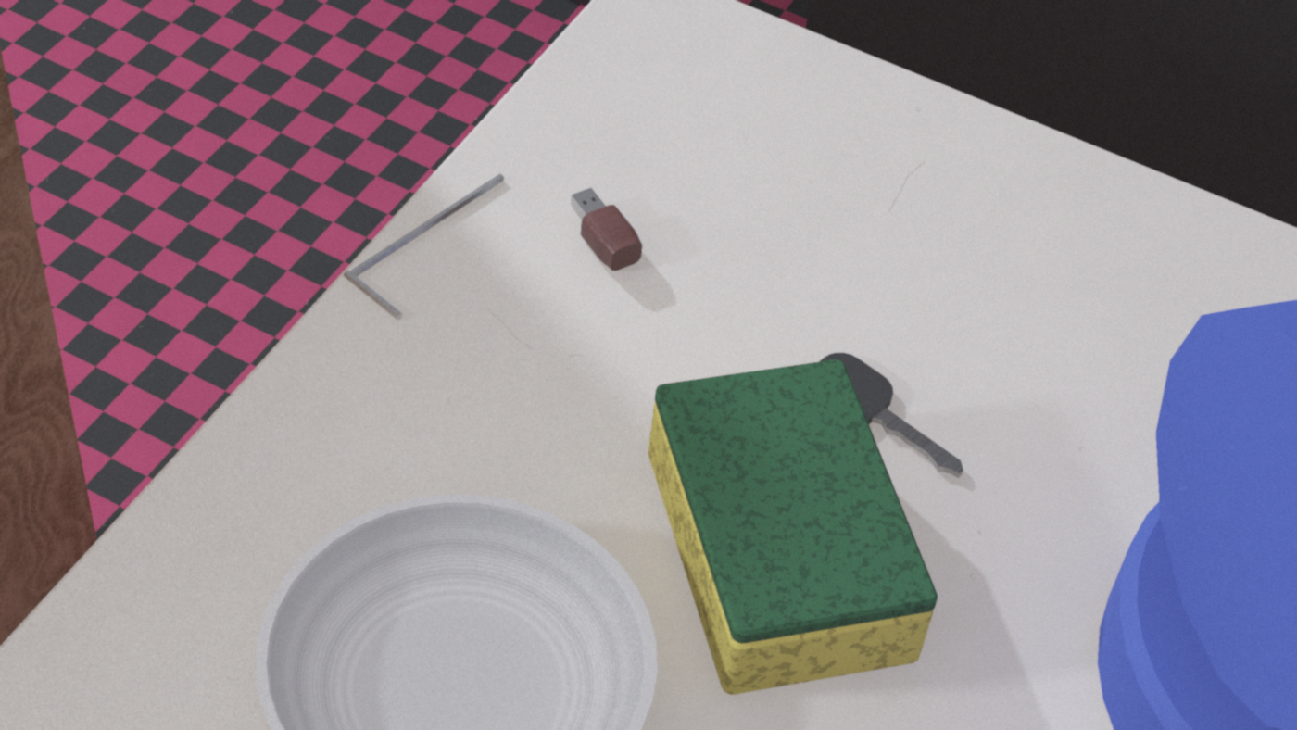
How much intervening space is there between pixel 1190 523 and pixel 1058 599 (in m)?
0.080

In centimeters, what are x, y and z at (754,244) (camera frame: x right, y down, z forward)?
(3.7, -4.2, 74.1)

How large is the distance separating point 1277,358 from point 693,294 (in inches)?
9.62

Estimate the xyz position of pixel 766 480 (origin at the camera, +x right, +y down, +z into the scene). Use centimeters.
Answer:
(3.5, 3.4, 63.1)

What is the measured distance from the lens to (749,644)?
0.601m

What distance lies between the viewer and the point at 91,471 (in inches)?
58.84

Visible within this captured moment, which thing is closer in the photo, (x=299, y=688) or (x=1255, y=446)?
(x=1255, y=446)

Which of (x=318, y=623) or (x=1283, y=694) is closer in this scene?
(x=1283, y=694)

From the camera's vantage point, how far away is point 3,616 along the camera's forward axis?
1361mm

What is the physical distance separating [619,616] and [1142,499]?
0.179 metres

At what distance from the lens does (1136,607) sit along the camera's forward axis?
2.000 ft

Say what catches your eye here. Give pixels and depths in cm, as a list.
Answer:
- hex key (408, 239): 72.7 cm
- sponge (788, 526): 62.1 cm

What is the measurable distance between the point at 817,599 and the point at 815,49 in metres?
0.278

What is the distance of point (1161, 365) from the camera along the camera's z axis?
719 mm

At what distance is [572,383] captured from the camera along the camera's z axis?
694 millimetres

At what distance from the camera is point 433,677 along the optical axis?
612mm

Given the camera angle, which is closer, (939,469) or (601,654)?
(601,654)

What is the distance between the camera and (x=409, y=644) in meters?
0.619
